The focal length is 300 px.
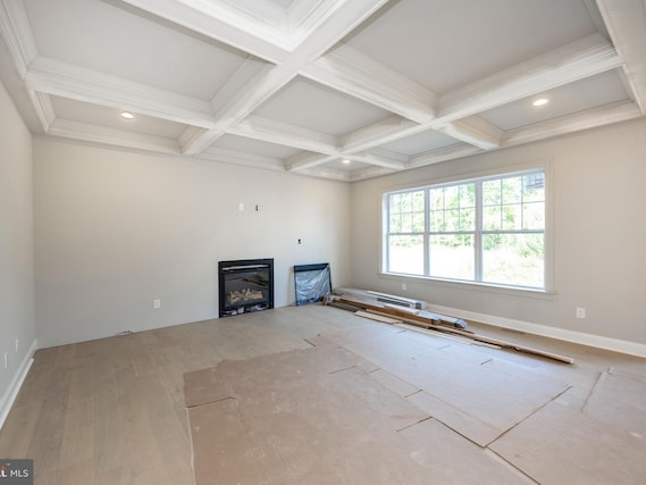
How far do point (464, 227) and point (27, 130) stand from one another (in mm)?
5711

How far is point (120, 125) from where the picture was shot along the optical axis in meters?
3.55

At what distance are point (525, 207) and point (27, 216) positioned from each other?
5.96 m

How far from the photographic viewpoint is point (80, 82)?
7.78ft

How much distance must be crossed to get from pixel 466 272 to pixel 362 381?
116 inches

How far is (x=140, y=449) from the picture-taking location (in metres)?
1.78

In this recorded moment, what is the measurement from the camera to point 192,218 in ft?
14.6

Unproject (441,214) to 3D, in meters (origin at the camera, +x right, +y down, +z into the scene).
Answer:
(1.99, -0.48, 5.06)

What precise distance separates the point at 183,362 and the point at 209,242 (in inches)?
80.9

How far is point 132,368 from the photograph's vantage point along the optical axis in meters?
2.89

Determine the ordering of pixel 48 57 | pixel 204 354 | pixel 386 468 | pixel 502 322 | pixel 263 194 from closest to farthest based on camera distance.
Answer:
pixel 386 468, pixel 48 57, pixel 204 354, pixel 502 322, pixel 263 194

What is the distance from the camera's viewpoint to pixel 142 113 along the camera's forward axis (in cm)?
276

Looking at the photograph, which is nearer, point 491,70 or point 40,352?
point 491,70

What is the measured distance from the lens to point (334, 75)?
225 centimetres

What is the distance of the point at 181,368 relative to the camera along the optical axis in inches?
114

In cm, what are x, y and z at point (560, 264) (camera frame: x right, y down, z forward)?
(293, 27, 372)

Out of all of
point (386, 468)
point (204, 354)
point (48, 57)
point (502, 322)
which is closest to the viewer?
point (386, 468)

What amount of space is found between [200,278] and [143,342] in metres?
1.18

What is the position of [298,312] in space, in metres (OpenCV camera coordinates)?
(-0.42, 1.18, 4.95)

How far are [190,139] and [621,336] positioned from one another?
554 centimetres

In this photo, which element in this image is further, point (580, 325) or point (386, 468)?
point (580, 325)

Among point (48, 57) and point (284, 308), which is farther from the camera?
point (284, 308)

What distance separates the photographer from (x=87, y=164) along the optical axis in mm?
3642
